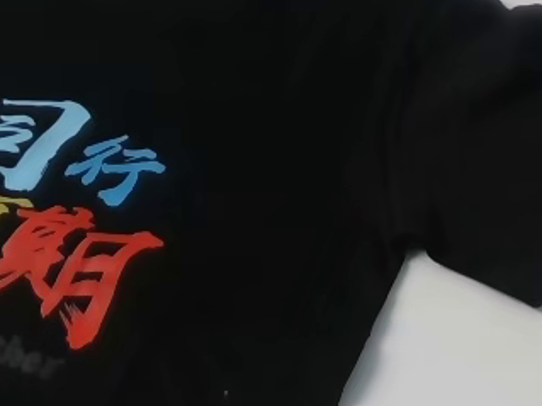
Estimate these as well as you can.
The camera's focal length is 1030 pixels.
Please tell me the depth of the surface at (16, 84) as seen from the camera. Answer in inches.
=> It's about 21.8 inches away.
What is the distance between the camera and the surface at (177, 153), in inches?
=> Somewhere near 20.3 inches.
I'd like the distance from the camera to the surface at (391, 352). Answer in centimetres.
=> Roughly 43.4 centimetres.
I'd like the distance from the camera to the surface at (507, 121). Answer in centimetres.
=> About 52.2 centimetres.
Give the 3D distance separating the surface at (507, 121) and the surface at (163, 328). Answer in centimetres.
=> About 20.6 centimetres, straight-line.
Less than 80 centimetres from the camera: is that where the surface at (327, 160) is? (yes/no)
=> yes
